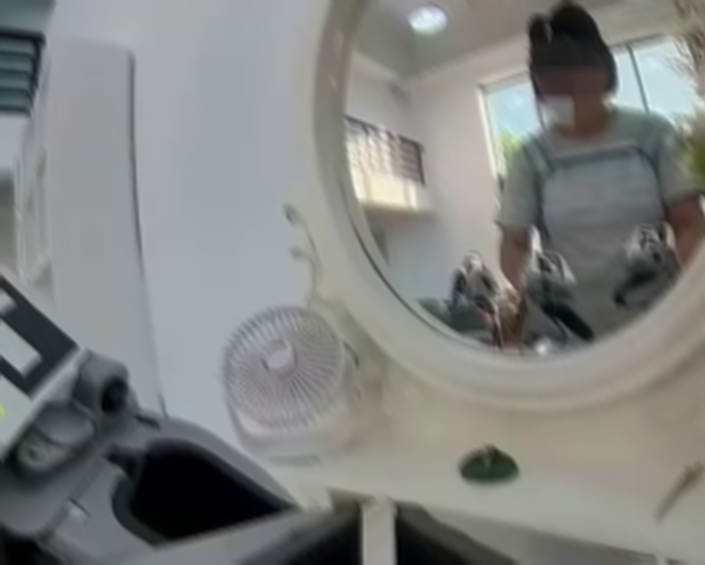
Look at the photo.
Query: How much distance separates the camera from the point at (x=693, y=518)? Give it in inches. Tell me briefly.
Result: 7.8 in from the camera.
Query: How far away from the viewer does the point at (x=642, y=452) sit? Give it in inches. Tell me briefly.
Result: Approximately 11.6 in.
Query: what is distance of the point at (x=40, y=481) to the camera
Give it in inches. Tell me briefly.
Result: 4.8 in or so.
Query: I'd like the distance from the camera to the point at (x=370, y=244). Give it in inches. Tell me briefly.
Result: Around 21.2 in.
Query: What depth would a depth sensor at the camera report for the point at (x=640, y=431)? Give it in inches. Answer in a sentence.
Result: I'd say 11.8 in.
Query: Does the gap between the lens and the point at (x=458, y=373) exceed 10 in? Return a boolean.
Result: True
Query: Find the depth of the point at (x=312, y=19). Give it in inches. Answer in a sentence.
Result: It's about 20.2 in away.
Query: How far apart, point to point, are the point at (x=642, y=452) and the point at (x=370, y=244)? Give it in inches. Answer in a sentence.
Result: That's roughly 15.8 in.
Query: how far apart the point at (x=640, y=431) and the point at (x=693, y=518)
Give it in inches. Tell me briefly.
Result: Best guess: 4.3 in.
